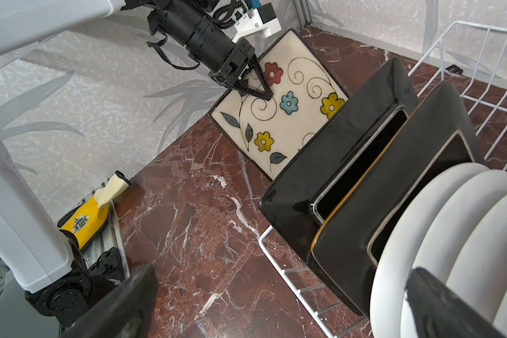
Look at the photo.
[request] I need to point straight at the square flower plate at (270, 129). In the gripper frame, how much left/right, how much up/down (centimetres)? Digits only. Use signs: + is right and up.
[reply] [-0.8, -11.1]
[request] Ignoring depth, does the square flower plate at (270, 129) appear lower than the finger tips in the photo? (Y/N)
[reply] N
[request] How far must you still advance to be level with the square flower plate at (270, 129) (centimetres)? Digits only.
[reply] 34.8
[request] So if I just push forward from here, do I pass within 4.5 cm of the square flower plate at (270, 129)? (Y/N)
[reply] N
